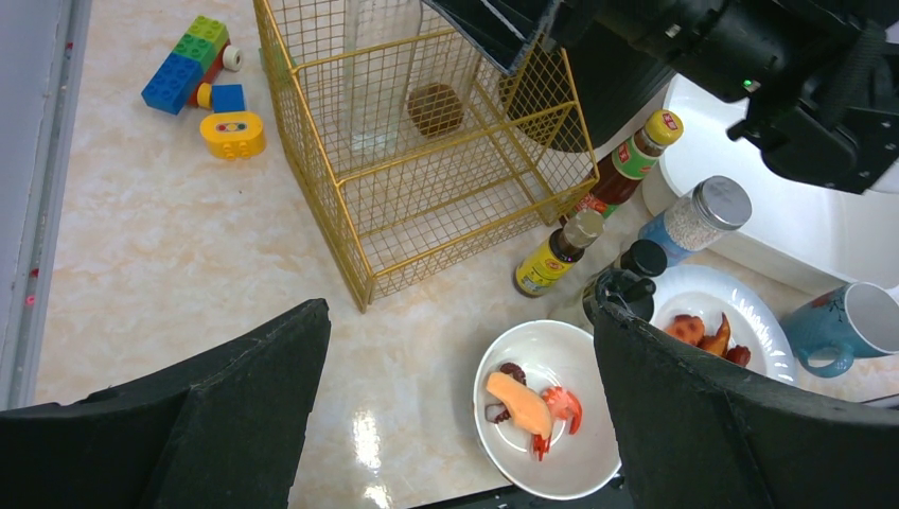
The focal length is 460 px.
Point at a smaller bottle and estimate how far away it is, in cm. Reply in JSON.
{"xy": [709, 212], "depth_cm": 44.5}
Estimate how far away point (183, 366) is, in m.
0.092
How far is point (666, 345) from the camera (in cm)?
10.2
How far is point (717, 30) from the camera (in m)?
0.242
